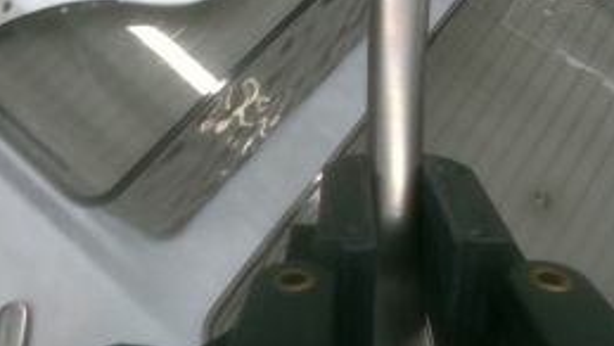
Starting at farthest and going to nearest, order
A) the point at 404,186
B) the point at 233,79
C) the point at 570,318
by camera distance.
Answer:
the point at 233,79 > the point at 404,186 > the point at 570,318

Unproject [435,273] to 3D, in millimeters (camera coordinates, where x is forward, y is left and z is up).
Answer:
(79, -20, -16)

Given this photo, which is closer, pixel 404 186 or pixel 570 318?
pixel 570 318

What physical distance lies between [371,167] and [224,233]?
15.2cm

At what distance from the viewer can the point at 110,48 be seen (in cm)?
25.7

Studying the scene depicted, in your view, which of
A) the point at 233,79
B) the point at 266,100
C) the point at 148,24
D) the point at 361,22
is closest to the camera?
the point at 233,79

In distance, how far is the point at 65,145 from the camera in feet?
0.799

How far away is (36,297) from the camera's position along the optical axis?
0.226m

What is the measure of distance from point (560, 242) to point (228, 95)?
0.533 feet

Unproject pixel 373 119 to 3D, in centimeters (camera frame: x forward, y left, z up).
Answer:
(8.8, -1.2, 0.9)

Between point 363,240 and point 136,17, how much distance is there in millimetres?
228

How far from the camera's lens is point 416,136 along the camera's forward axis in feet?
0.283

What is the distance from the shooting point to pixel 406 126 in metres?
0.086

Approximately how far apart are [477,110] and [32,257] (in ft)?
0.697

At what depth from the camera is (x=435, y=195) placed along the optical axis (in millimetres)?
81

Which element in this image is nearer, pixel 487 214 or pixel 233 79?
pixel 487 214

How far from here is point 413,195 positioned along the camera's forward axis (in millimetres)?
86

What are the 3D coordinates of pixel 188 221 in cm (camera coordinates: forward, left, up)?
(23.3, 5.2, -2.1)

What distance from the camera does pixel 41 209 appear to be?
237 mm

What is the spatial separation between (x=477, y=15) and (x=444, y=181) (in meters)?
0.207

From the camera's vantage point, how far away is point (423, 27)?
8.8cm

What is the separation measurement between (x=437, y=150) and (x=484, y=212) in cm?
16.8

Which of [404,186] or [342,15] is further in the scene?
[342,15]
